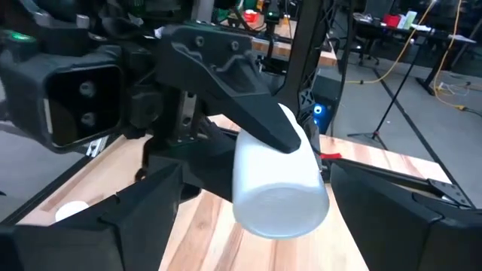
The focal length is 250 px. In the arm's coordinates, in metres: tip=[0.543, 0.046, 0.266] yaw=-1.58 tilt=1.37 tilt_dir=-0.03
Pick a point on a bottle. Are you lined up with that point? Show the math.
Bottle: at (280, 196)
Spot straight below the gripper: (262, 176)
Offset right in the picture ≈ 0.005 m
Offset up in the picture ≈ -0.016 m
Picture right, in the arm's axes = (cos(yaw), sin(yaw)) = (cos(-1.58), sin(-1.58)) = (-0.009, -1.000)
Picture up, in the arm's axes = (-sin(yaw), cos(yaw)) = (1.000, -0.009)
Move = offset right × picture right + offset up × picture up = 0.005 × (-0.009, -1.000) + (-0.016) × (1.000, -0.009) = (-0.016, -0.005) m
Target = tip + move = (0.543, 0.046) + (-0.016, -0.005) = (0.527, 0.041) m
Distance to move = √((-0.016)² + (-0.005)²) = 0.017 m
Lined up (within 0.02 m)? 0.017 < 0.02, so yes
